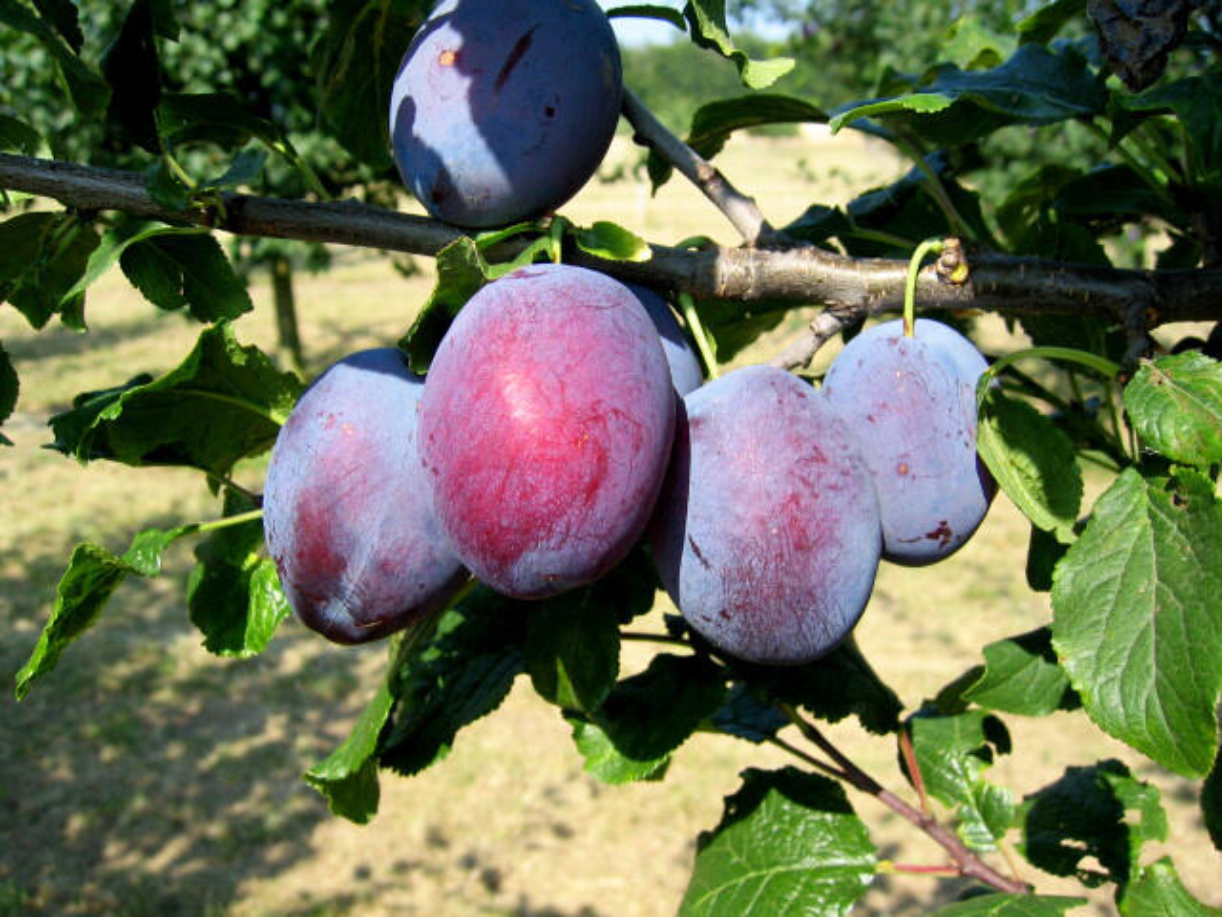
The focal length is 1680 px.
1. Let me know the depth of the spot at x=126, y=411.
Approx. 0.315 m
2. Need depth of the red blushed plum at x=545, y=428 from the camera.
Approx. 0.268 m
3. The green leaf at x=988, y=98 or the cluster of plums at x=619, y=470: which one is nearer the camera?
The cluster of plums
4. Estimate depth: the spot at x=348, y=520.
Approx. 0.293 m
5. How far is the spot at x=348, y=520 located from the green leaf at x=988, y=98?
Approx. 0.155 m
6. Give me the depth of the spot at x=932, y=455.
Approx. 0.304 m
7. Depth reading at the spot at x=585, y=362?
Approx. 0.271 m
